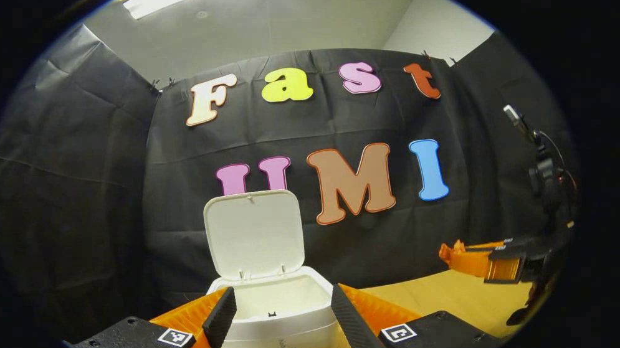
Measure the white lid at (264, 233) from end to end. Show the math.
Physical span: about 18.7 cm
Edge pixels: (207, 240), (301, 229)
Apparent span = sqrt((301 - 207)^2 + (240 - 229)^2) = 95 px
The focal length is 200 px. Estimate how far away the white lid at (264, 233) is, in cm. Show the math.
Depth = focal length * physical span / apparent span = 200 * 18.7 / 95 = 39.4 cm
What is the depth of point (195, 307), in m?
0.100
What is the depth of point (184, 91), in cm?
85.1
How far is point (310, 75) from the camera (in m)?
0.744
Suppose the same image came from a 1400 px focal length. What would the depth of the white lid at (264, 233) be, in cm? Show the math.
Depth = focal length * physical span / apparent span = 1400 * 18.7 / 95 = 275.6 cm
